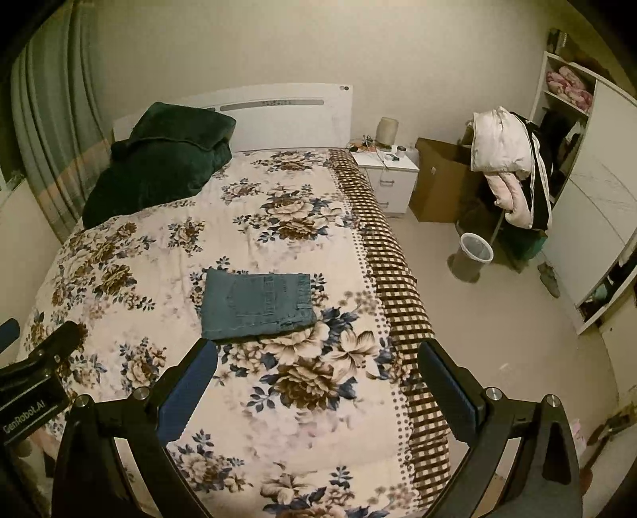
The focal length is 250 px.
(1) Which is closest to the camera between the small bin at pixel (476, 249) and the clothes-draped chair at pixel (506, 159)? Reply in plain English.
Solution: Of the small bin at pixel (476, 249) and the clothes-draped chair at pixel (506, 159), the one in front from the camera's view is the clothes-draped chair.
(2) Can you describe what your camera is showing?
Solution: Your black gripper is reaching over a bed in a bedroom, where a folded cloth lies on a floral cover, with a nightstand, a box, a bin and a wardrobe beyond.
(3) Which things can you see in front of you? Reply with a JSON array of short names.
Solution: ["bed", "floral bedspread", "dark green bundled fabric", "folded blue-green cloth", "white nightstand", "cardboard box", "small white bin", "pile of clothes", "white wardrobe", "curtain", "gripper fingers"]
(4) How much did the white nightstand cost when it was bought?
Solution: Can't tell from the photo.
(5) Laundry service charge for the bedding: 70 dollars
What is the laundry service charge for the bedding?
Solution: 70 dollars
